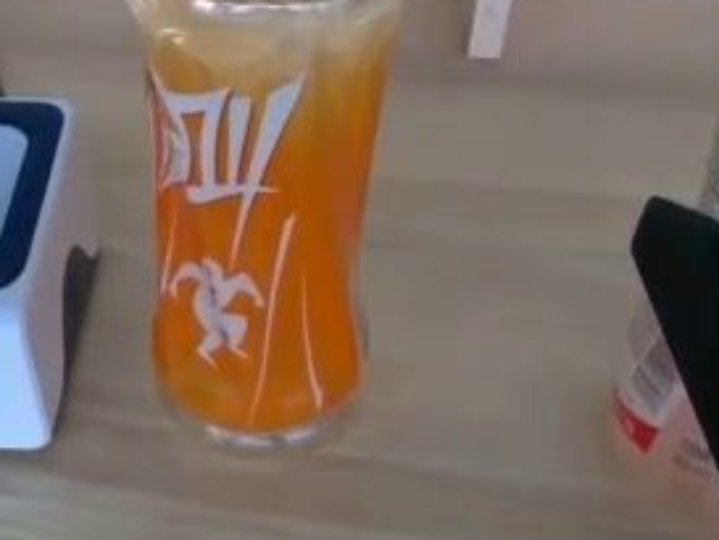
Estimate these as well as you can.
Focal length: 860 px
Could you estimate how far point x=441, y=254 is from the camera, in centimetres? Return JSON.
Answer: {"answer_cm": 35.2}
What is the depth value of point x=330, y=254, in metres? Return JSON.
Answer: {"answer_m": 0.230}
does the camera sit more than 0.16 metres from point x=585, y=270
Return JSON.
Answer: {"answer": true}
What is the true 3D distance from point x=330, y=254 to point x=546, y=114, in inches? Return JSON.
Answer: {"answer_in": 9.2}
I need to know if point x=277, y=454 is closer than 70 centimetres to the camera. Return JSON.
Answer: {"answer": true}
